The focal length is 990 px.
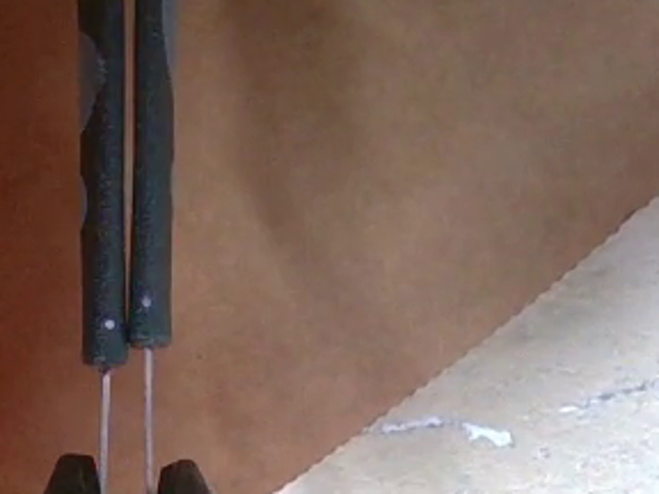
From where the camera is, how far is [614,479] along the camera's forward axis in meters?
0.186

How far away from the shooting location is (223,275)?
0.195 m

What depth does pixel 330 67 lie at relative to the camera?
19.6 cm

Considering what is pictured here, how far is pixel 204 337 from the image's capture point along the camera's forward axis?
0.194 metres

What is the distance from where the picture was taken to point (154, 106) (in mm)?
129

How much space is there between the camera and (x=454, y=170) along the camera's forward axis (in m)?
0.194

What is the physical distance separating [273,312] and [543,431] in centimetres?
5.5

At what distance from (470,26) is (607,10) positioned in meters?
0.023

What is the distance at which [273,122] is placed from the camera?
195 mm

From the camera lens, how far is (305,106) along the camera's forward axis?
195 mm

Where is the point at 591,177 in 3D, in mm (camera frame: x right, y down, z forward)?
(45, -12, 190)

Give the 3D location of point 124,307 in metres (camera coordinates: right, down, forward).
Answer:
(-0.027, 0.008, 0.128)

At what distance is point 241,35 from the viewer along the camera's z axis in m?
0.194

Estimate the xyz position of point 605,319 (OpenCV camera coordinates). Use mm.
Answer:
(48, 14, 189)

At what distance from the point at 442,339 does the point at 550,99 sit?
1.85 inches
